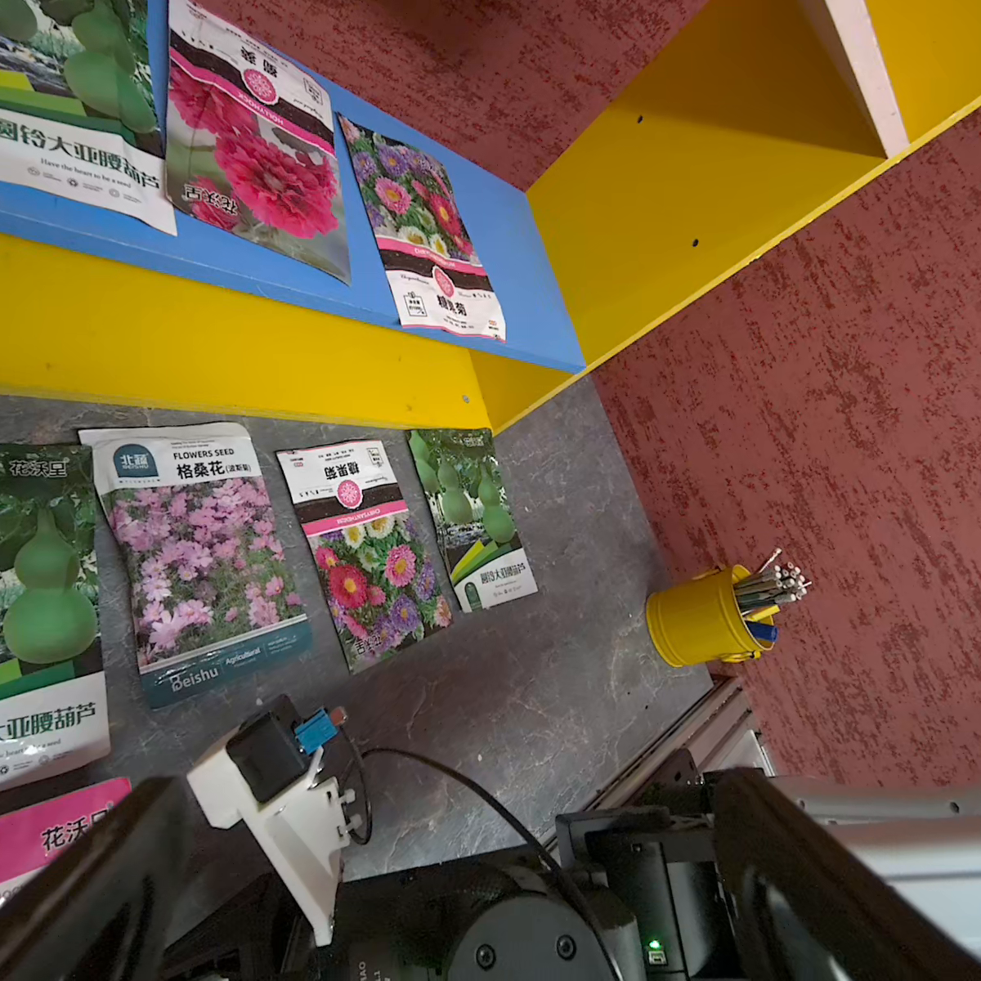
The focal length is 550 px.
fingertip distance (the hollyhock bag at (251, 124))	0.379 meters
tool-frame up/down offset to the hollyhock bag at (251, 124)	0.121 meters up
